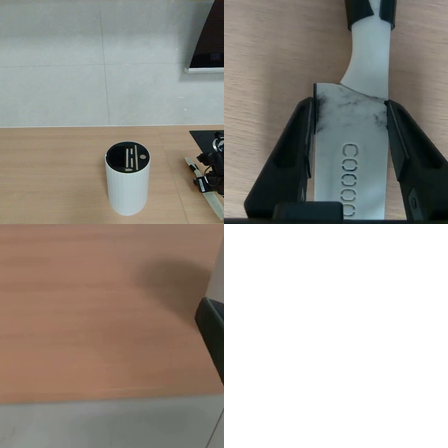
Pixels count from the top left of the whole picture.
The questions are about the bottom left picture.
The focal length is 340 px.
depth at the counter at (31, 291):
59.4 cm
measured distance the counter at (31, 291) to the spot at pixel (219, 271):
31.3 cm
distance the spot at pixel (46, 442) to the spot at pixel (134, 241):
50.9 cm
